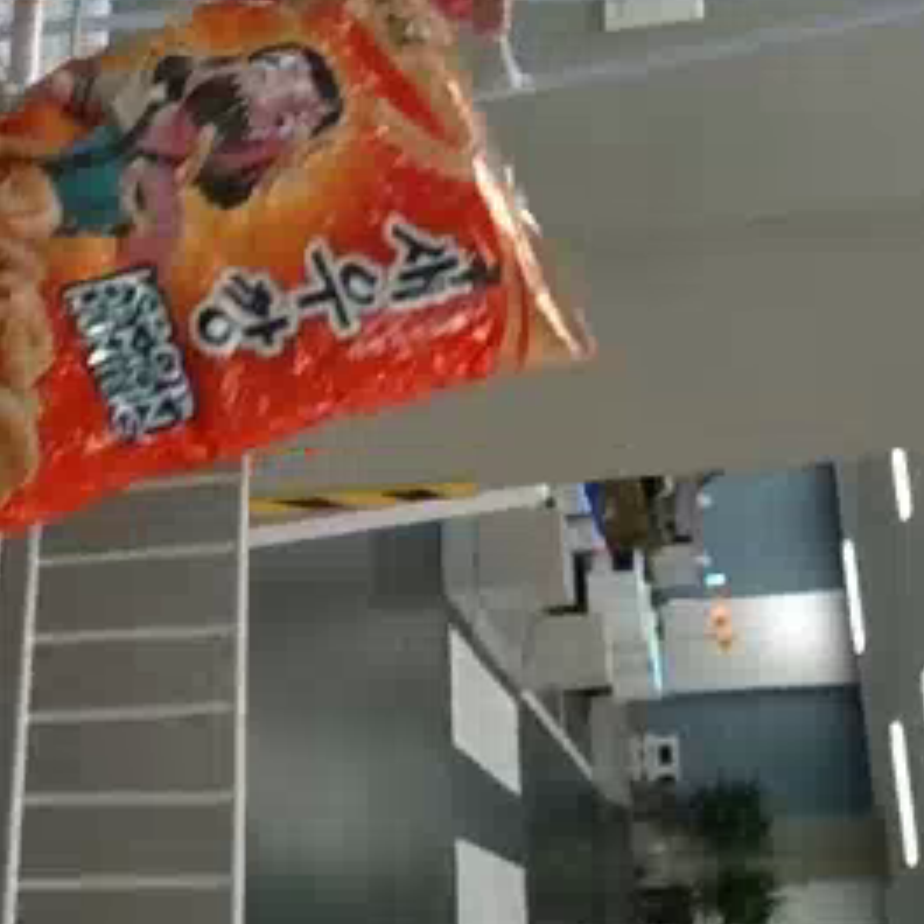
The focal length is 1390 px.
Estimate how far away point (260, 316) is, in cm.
43.8
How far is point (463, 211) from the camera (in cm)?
44.3
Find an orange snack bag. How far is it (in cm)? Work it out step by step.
Pixel: (246, 225)
Edges: (136, 40), (266, 443)
Size in pixels = sqrt((266 - 136)**2 + (443 - 40)**2) = 423 px
Actual size ~ 13.4 cm
Depth = focal length * actual size / size in pixels = 1390 * 13.4 / 423 = 44.0 cm
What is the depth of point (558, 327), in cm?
45.2
